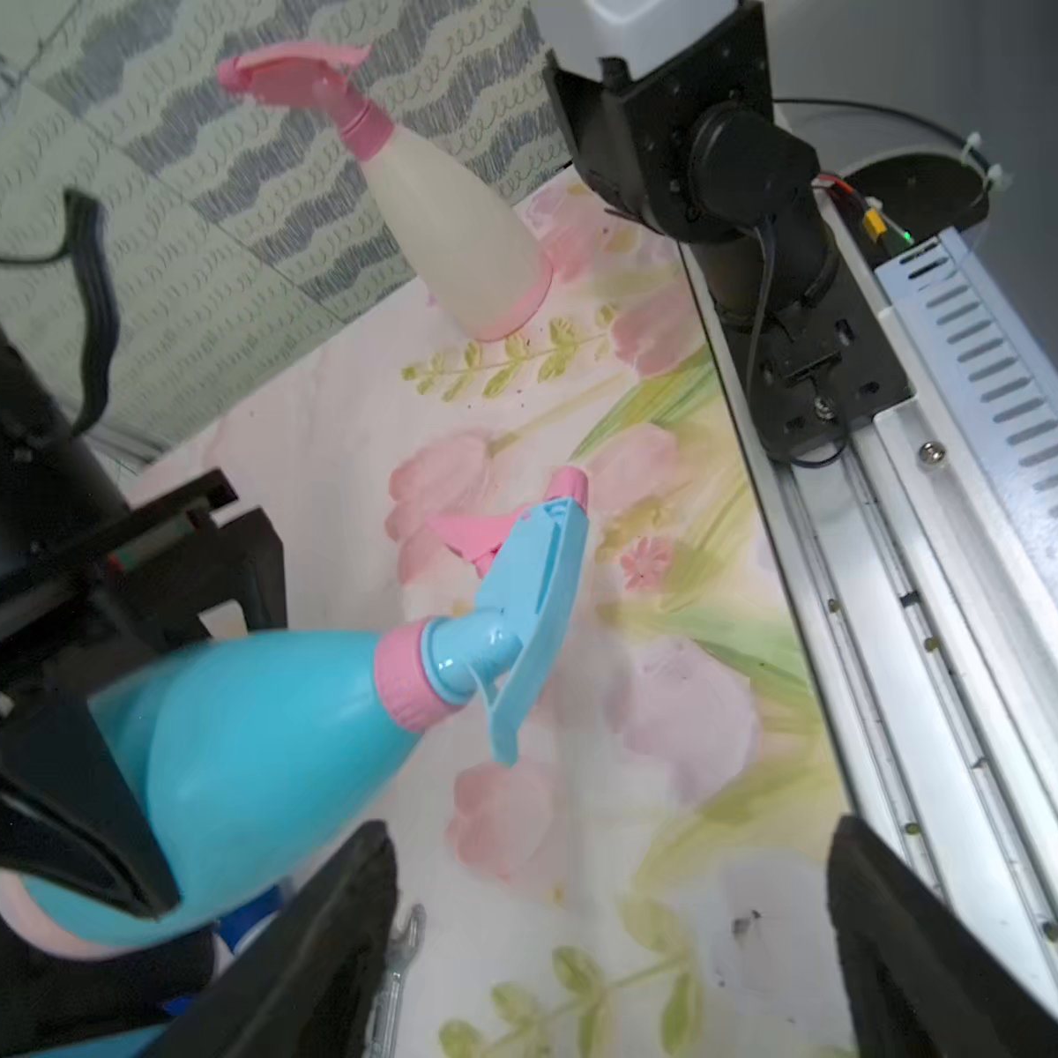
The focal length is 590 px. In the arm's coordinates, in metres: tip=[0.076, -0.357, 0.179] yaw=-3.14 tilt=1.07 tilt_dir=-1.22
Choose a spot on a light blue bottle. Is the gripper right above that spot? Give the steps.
Light blue bottle: pixel (261, 733)
Going straight down, the gripper lands at: (852, 858)
Error right in the image: about -0.134 m
Error up in the image: about 0.031 m
Image right, in the arm's axes = (cos(yaw), sin(yaw)) = (cos(-3.14), sin(-3.14)) = (-1.000, -0.002)
Image up, in the arm's axes = (-sin(yaw), cos(yaw)) = (0.002, -1.000)
Move = error right * image right + error up * image up = -0.134 * (-1.000, -0.002) + 0.031 * (0.002, -1.000) = (0.134, -0.031) m
New position = tip + move = (0.076, -0.357) + (0.134, -0.031) = (0.210, -0.388) m
Distance to move = sqrt(0.134^2 + (-0.031)^2) = 0.138 m
Lined up (within 0.02 m)? 0.138 >= 0.02, so no
